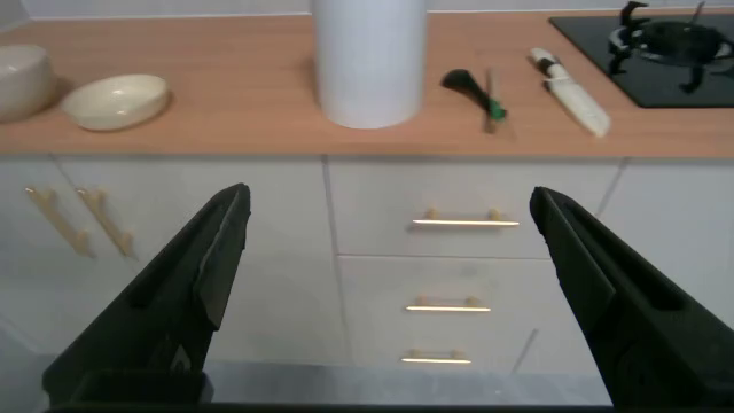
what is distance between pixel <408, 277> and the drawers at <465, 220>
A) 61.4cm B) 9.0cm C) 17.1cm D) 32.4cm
C) 17.1cm
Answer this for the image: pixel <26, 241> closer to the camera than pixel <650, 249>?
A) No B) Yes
A) No
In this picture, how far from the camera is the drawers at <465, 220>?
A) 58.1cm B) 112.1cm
A) 58.1cm
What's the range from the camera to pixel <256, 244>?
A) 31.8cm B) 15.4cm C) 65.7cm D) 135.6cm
C) 65.7cm
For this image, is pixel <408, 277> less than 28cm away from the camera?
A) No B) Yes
A) No
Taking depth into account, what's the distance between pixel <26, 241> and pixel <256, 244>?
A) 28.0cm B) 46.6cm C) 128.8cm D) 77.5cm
B) 46.6cm
